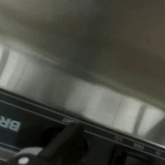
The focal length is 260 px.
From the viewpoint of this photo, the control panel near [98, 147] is 15.4 cm away.
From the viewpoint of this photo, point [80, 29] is 13.4 cm away.
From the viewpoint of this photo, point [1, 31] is 15.0 cm away.
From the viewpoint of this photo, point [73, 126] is 14.2 cm away.
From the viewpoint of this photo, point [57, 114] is 15.2 cm away.
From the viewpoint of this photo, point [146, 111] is 16.5 cm away.
